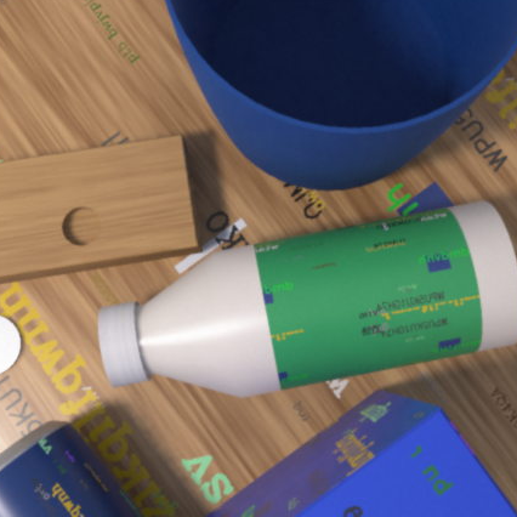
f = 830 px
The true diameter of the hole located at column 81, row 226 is 15 mm.
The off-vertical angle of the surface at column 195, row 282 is 40°.
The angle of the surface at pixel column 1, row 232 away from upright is 90°.
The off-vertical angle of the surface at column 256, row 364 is 52°.
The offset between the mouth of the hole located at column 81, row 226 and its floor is 5 mm.
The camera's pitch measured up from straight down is 7°.
